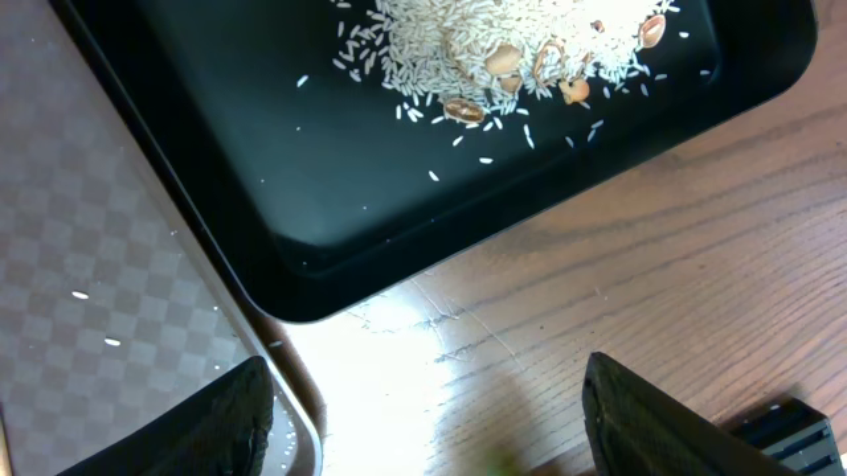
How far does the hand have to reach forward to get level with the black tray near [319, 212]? Roughly 0.130 m
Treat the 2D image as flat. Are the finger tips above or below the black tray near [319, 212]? Below
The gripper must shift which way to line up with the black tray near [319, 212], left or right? Left
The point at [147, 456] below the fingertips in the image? Yes
